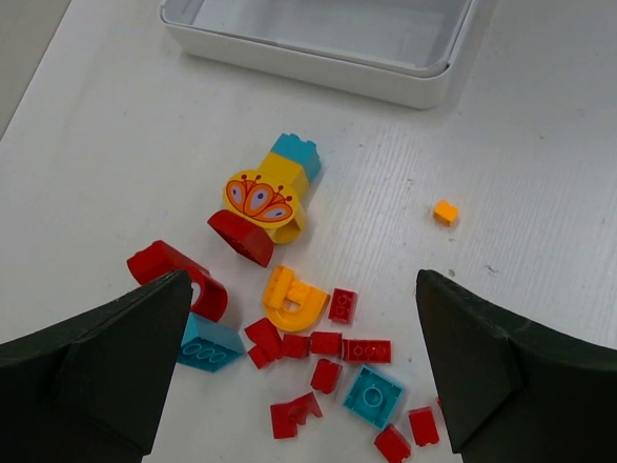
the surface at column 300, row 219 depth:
0.314 m
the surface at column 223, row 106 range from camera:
0.387 m
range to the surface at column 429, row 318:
0.131 m
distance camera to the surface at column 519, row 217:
0.296 m
